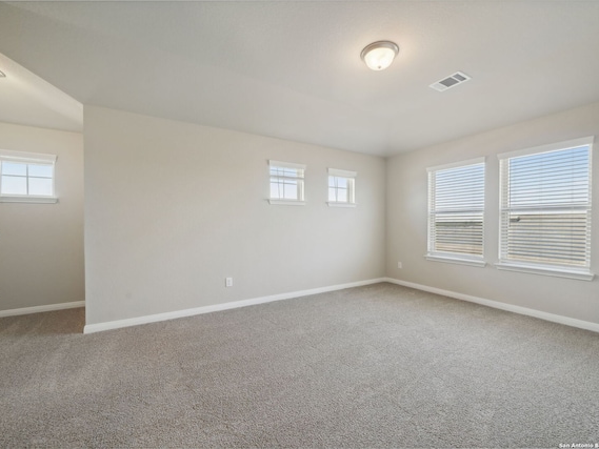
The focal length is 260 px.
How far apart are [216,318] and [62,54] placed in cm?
310

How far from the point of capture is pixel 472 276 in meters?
3.97

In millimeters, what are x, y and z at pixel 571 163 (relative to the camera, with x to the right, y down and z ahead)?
(3366, -753, 3033)

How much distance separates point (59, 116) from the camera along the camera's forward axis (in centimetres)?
362

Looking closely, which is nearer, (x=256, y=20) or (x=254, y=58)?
(x=256, y=20)

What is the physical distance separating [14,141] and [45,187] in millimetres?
677

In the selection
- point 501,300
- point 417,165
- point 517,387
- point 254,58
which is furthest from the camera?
point 417,165

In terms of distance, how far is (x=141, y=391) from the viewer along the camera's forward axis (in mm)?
2008

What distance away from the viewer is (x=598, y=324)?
279 cm

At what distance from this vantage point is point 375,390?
75.5 inches

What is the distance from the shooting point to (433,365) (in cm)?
223

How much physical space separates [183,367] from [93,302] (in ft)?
5.41

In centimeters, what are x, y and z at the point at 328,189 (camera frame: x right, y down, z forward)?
(57, -64, 479)

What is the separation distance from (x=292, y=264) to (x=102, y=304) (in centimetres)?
252

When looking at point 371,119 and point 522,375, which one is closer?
point 522,375

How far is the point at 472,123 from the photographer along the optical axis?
357cm

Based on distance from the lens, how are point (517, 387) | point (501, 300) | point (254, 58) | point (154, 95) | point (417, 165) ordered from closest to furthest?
1. point (517, 387)
2. point (254, 58)
3. point (154, 95)
4. point (501, 300)
5. point (417, 165)

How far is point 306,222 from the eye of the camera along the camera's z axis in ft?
14.8

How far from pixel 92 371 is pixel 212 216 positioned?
2.08m

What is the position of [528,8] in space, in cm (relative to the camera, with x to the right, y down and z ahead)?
(164, -153, 176)

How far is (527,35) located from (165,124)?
153 inches

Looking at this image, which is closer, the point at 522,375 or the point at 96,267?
the point at 522,375

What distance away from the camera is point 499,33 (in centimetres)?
198
